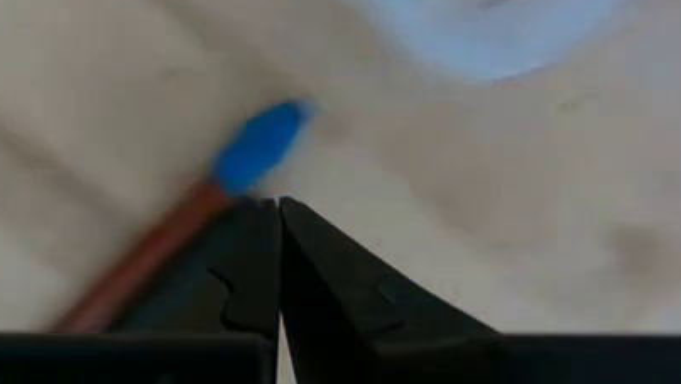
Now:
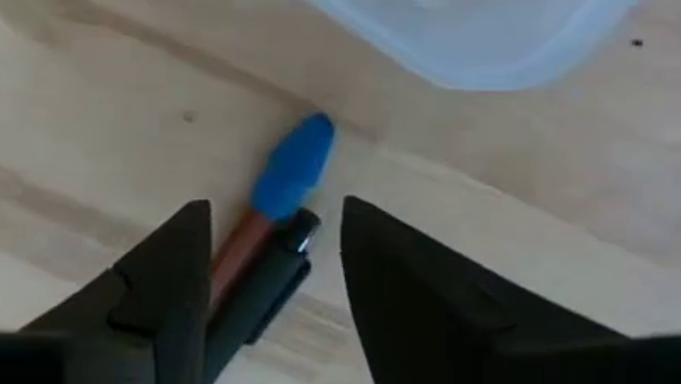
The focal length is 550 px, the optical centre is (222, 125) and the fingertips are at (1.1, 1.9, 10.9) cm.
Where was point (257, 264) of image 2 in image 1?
[201, 240]
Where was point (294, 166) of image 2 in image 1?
[260, 147]
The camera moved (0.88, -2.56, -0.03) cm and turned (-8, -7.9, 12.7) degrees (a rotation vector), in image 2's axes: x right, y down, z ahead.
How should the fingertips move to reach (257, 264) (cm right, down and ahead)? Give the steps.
Match in image 1: (201, 240)
Lens distortion: small
With the camera's turn undone = (201, 240) rotated by (8, 7.9, -12.7) degrees = (293, 156)
Disparity in y = 156 - 264 = -108 px
Pixels from centre = 156 - 125 = 31 px
Depth = (focal length * move down - pixels from centre * move ahead) / disparity = (550 * (-2.56) - 31 * (-0.03)) / (-108) = (-1408 - (-0.93)) / (-108) = -1407.07 / (-108) = 13.0 cm
Right of the camera = (x - centre x) * depth / focal length = (257 - 222) * 13.0 / 550 = 0.8 cm
Down from the camera = (y - centre y) * depth / focal length = (264 - 125) * 13.0 / 550 = 3.3 cm
From the fingertips = (right, down, depth) - fingertips = (0.8, 3.3, 13.0) - (1.1, 1.9, 10.9) = (-0.3, 1.4, 2.1) cm
Between the fingers? no
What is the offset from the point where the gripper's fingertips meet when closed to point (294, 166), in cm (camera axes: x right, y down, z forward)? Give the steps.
Match in image 1: (260, 147)
Lens distortion: small
With the camera's turn undone = (260, 147) rotated by (8, 7.9, -12.7) degrees = (333, 53)
Disparity in y = 53 - 166 = -113 px
Pixels from centre = 53 - 125 = -72 px
Depth = (focal length * move down - pixels from centre * move ahead) / disparity = (550 * (-2.56) - (-72) * (-0.03)) / (-113) = (-1408 - 2.16) / (-113) = -1410.16 / (-113) = 12.5 cm
Right of the camera = (x - centre x) * depth / focal length = (294 - 222) * 12.5 / 550 = 1.6 cm
Down from the camera = (y - centre y) * depth / focal length = (166 - 125) * 12.5 / 550 = 0.9 cm
From the fingertips = (right, down, depth) - fingertips = (1.6, 0.9, 12.5) - (1.1, 1.9, 10.9) = (0.5, -1.0, 1.6) cm
Between the fingers? no
